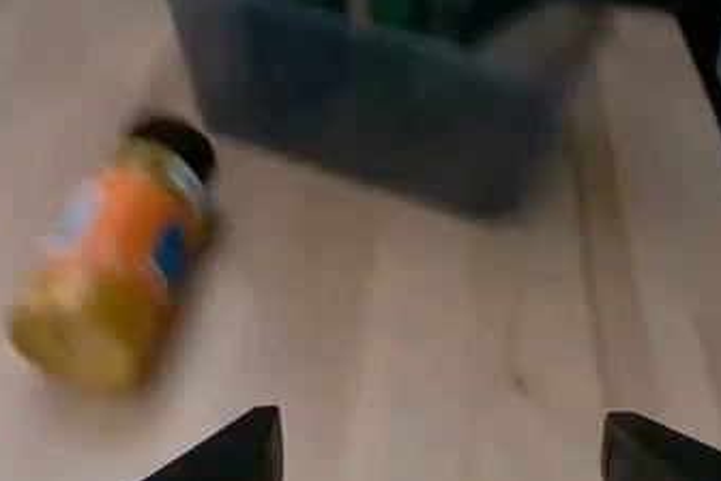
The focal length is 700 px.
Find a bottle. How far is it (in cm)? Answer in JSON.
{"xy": [91, 312], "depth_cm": 22.9}
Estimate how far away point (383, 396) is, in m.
0.266
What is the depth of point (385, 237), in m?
0.325
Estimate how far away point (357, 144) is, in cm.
32.4
